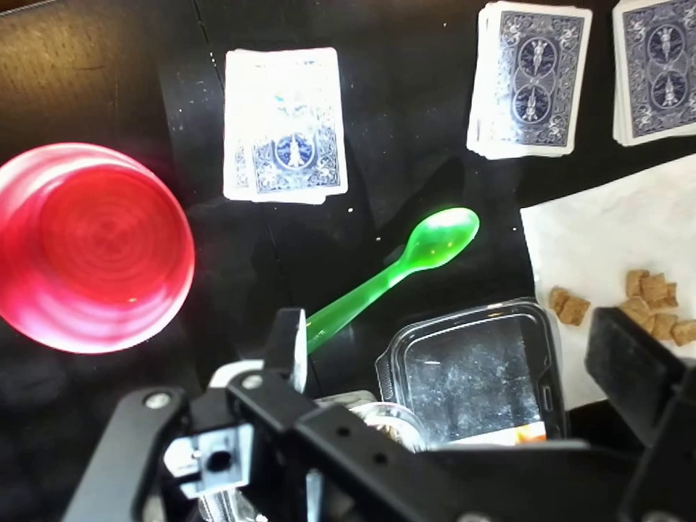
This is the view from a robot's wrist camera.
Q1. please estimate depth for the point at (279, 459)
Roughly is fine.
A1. 10 cm

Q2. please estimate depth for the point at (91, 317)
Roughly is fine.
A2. 33 cm

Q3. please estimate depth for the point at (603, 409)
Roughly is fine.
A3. 41 cm

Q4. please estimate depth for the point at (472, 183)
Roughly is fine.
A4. 36 cm

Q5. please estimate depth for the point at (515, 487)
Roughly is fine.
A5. 9 cm

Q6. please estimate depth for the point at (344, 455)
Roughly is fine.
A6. 8 cm

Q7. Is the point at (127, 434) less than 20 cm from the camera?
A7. yep

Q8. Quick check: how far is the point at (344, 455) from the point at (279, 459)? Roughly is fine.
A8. 2 cm

